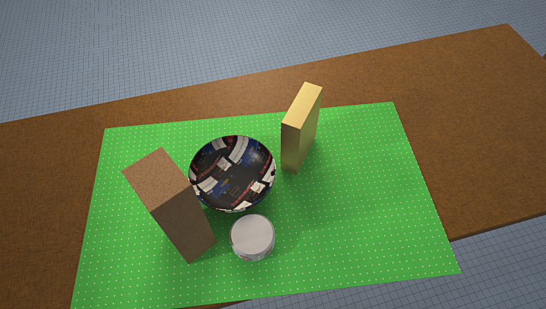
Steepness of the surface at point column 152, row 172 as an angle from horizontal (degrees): 0 degrees
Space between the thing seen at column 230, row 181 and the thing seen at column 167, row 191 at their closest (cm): 1.7 centimeters
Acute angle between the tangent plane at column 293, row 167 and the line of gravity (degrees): 0 degrees
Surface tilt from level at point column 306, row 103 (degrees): 0 degrees
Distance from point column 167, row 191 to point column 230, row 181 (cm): 27.6 centimeters
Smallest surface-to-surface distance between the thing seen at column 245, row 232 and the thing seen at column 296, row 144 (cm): 12.4 centimeters
